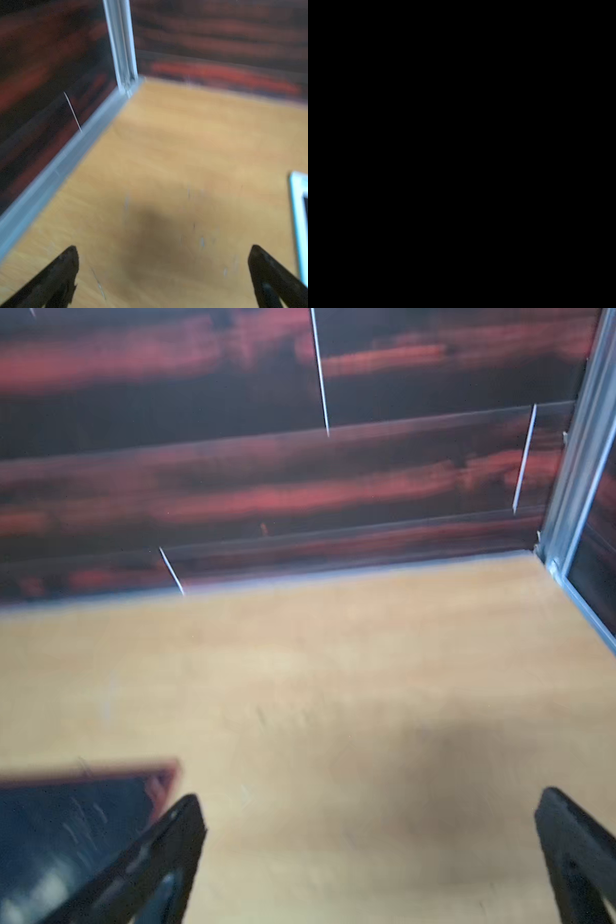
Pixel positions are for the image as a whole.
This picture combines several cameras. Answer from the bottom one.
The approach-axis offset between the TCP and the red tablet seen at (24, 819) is 9.6 cm.
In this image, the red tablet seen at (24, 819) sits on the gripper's left.
